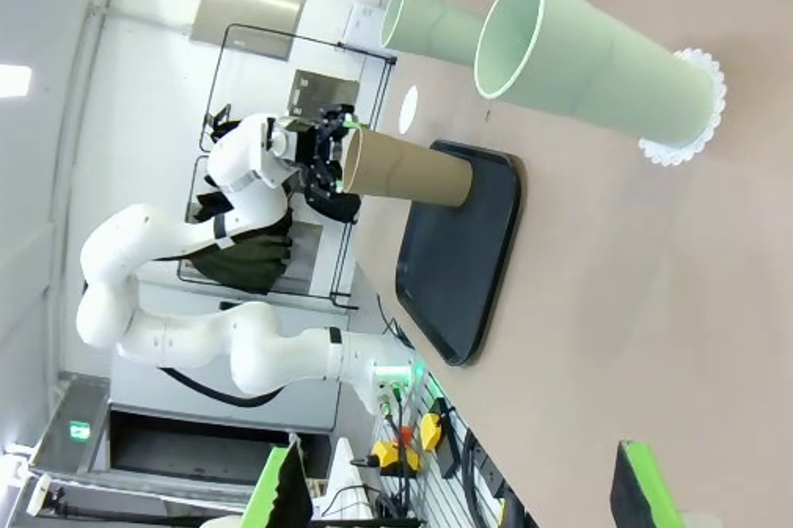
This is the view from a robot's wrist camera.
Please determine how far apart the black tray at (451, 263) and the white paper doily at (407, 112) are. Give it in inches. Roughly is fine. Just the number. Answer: 18
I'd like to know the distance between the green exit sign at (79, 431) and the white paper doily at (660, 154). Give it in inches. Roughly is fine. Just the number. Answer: 192
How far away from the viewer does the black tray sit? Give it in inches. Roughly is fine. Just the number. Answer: 30
